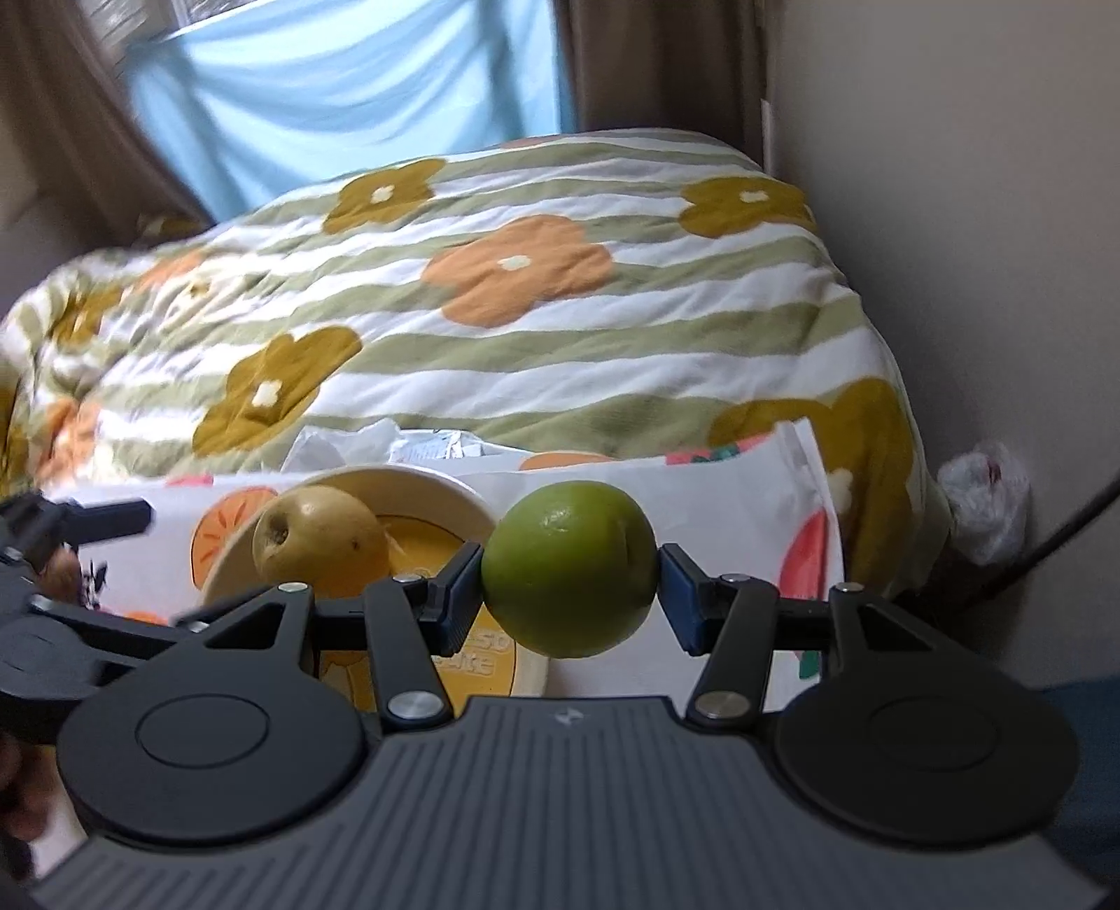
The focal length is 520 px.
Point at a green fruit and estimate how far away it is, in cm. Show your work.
Pixel: (569, 563)
Opposite edges: (481, 569), (657, 569)
Apparent span = 657 − 481 = 176 px
Real span ≈ 4.3 cm
Distance = focal length × real span ÷ apparent span = 520 × 4.3 ÷ 176 = 12.7 cm
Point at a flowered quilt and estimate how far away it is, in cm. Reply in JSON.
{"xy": [620, 292], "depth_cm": 69.9}
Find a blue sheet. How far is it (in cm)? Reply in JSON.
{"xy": [266, 99], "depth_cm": 111.2}
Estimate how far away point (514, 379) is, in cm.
62.0
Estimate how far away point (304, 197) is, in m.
1.06
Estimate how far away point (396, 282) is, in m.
0.78
